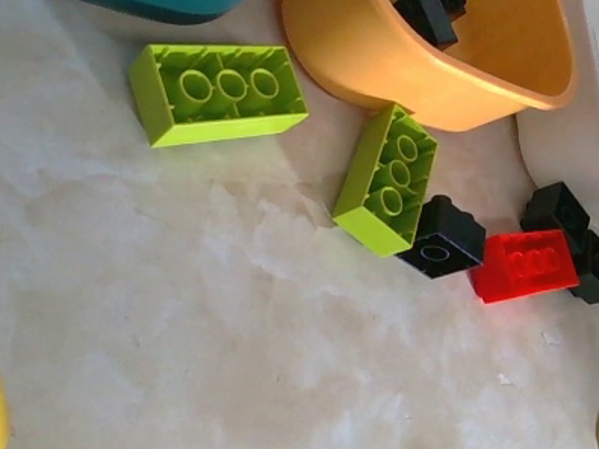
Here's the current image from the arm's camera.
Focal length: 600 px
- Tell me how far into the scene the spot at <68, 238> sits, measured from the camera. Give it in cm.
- roughly 19.1cm
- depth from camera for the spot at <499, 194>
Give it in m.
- roughly 0.349m
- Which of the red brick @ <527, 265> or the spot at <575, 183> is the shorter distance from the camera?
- the red brick @ <527, 265>
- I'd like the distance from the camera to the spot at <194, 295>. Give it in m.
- roughly 0.212m
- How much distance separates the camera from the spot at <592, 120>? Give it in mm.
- roughly 324mm
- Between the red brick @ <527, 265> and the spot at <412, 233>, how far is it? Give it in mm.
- roughly 85mm
